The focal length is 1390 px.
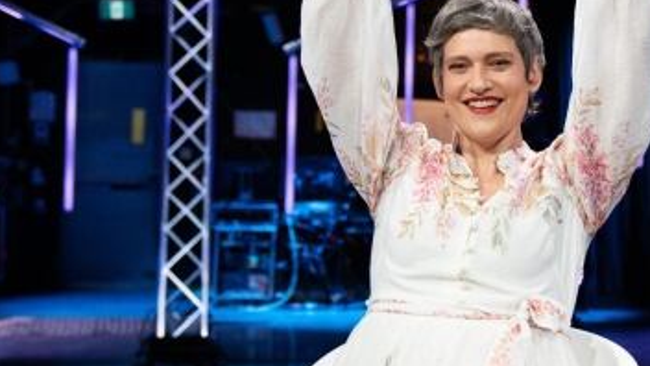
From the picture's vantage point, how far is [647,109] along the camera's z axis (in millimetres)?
1744

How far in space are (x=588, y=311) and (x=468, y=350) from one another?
879cm

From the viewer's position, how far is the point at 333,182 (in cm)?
1078

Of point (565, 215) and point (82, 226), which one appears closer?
point (565, 215)

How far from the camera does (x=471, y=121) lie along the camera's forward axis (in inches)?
70.3

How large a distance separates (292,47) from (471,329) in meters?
5.03

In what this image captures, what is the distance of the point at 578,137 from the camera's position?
177cm

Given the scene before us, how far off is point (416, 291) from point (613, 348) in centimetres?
28

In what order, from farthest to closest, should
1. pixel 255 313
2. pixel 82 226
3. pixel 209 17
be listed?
pixel 82 226 > pixel 255 313 > pixel 209 17

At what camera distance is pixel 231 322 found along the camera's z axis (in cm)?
930

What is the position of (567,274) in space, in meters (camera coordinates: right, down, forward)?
(0.31, 0.12, 1.76)

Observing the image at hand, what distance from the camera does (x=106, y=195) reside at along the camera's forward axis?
12030 mm

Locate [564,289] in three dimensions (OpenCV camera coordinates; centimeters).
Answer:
(30, 14, 175)

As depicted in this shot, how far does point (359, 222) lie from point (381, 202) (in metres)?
8.58

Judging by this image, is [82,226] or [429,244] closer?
[429,244]

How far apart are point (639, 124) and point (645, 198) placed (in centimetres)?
908

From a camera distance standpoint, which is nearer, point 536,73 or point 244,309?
point 536,73

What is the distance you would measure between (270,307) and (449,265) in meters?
8.71

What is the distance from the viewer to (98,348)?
7.82 meters

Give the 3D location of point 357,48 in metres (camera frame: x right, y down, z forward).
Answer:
(0.04, -0.17, 1.80)

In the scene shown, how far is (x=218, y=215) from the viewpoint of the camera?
11.0 metres

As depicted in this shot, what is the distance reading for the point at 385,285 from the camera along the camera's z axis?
1771mm

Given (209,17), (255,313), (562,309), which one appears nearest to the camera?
(562,309)
